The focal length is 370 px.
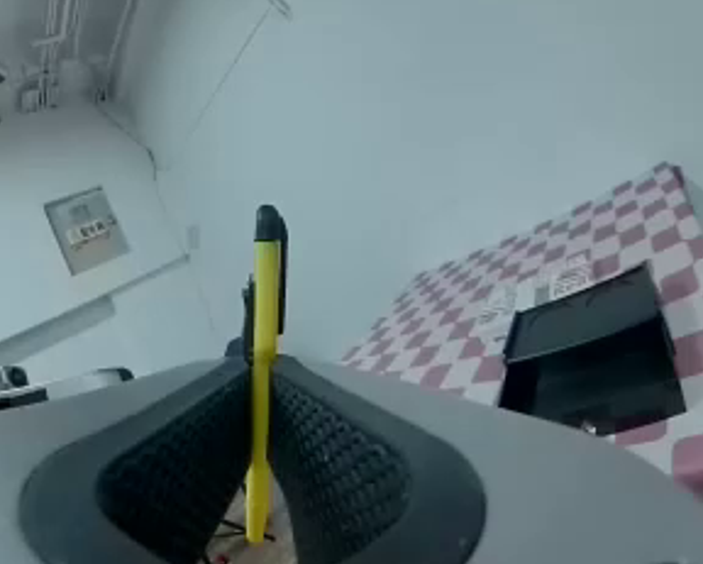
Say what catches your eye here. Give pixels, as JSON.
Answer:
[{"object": "dark box", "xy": [594, 350]}]

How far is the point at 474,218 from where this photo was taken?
1.370m

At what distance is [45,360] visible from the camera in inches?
74.18

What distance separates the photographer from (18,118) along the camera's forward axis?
1779 mm

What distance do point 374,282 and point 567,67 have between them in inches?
46.45

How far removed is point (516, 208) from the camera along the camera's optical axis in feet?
4.168

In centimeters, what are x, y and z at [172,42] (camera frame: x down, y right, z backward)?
(-143.7, -106.7, -173.7)

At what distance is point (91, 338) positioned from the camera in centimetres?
210.5

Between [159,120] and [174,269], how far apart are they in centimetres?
111.6

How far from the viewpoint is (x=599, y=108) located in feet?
3.167

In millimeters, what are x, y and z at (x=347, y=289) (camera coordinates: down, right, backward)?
(38, -17, -1912)

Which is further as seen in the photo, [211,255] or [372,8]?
[211,255]

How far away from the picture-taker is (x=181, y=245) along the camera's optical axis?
257.5cm

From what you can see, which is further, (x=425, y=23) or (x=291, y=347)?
(x=291, y=347)

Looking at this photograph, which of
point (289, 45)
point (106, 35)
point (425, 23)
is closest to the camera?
point (425, 23)

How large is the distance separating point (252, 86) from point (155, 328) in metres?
1.788

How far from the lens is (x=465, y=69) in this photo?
1.101 m

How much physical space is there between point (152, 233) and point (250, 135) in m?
1.220
